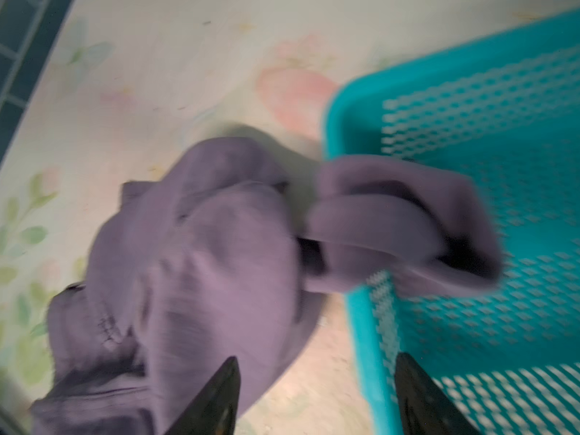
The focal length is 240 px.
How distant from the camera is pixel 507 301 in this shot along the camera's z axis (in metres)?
0.212

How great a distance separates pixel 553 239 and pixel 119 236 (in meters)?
0.459

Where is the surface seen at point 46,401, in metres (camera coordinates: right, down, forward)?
(-0.249, 0.178, 0.272)

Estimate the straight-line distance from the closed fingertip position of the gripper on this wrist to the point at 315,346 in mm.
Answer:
187

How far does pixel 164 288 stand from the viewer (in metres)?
0.192

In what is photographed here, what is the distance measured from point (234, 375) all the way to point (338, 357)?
200mm

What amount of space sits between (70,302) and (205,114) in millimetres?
274

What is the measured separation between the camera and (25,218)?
430 mm

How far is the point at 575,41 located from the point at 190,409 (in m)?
0.282

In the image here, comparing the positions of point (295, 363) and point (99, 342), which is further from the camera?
point (99, 342)

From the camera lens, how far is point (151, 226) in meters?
0.282

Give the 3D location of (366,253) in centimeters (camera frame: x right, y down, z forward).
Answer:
(5.1, 2.3, 15.4)

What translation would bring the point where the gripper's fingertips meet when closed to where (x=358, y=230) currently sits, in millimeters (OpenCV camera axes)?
(36, -46, 59)

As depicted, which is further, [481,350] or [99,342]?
[99,342]

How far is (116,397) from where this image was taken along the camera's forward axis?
0.247 m

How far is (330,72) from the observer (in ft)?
0.999

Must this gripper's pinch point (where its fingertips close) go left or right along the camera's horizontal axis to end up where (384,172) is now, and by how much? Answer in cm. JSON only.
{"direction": "right", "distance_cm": 5.7}

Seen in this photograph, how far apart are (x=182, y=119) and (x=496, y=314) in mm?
434

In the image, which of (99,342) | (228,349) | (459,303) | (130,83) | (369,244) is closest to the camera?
(369,244)

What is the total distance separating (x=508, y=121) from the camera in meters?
0.214

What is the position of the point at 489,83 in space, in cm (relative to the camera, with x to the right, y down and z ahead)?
(15.4, -9.6, 17.6)

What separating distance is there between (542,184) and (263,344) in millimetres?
298

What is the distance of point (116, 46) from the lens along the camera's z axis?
0.424 m

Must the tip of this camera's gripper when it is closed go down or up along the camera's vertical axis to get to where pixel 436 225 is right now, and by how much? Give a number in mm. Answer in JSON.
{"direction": "up", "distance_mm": 48}

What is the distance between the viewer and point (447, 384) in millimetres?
216

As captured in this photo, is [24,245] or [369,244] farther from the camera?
[24,245]

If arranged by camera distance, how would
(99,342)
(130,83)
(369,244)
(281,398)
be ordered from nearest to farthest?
(369,244)
(281,398)
(99,342)
(130,83)
